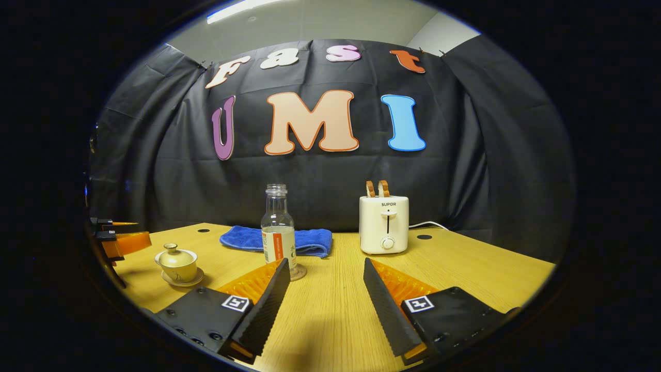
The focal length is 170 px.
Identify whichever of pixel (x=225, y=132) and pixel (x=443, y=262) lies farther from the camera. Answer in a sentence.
That would be pixel (x=225, y=132).
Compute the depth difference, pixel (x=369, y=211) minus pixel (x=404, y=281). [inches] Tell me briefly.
Something like 10.9in.
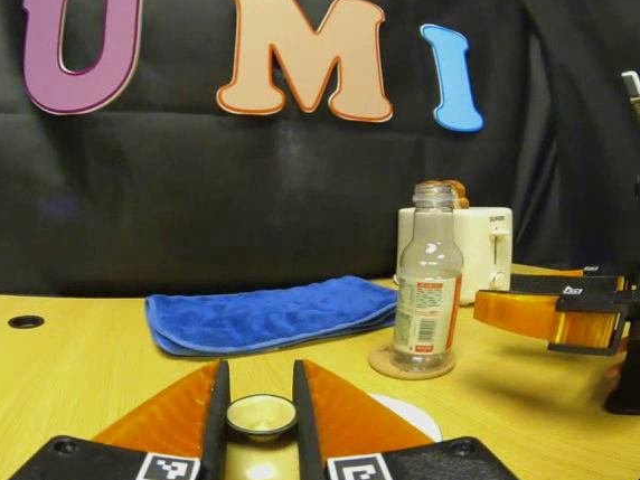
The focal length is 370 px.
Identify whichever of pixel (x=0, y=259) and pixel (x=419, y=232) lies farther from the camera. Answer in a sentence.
That would be pixel (x=0, y=259).
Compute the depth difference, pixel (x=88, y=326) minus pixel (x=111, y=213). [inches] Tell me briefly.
Something like -3.9in.
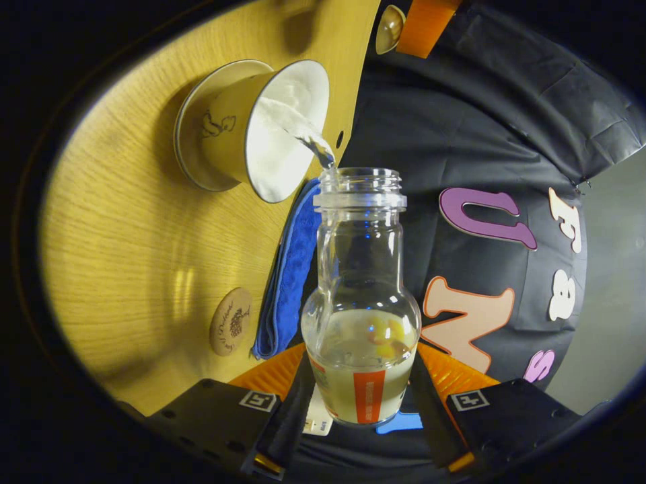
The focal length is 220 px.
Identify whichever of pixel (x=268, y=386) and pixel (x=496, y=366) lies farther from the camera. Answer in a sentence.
That would be pixel (x=496, y=366).
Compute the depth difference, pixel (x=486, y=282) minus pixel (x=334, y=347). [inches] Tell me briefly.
Something like 15.0in.
